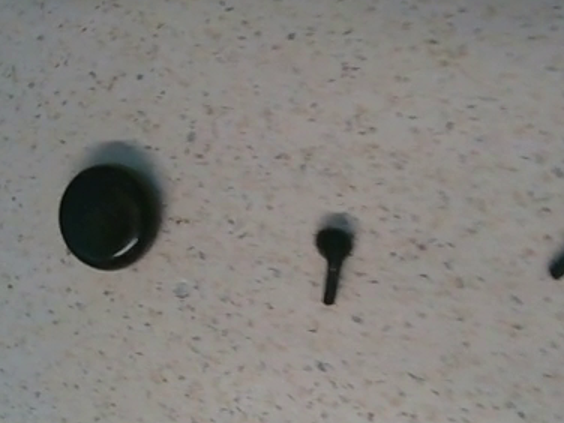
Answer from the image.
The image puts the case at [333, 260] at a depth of 242 mm.
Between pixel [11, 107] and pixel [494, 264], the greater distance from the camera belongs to pixel [11, 107].
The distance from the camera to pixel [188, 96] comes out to 270 mm.
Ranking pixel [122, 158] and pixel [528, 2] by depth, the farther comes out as pixel [122, 158].
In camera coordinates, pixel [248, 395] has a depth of 264 mm.
